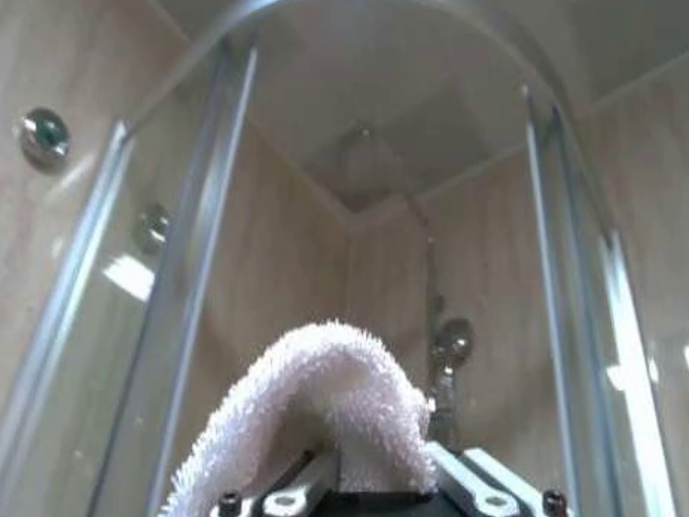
Find the difference in distance from the camera, the point at (301, 218) versus the point at (124, 103). I need it in cm. Number only.
40
Compute the depth of the point at (156, 163) in camera coordinates. I need it in cm. Number only.
110
60 centimetres — is the point at (662, 136) closer than that to the camera? Return a boolean.
False
Which has the lower depth value, the point at (270, 122) or the point at (539, 15)?
point at (539, 15)
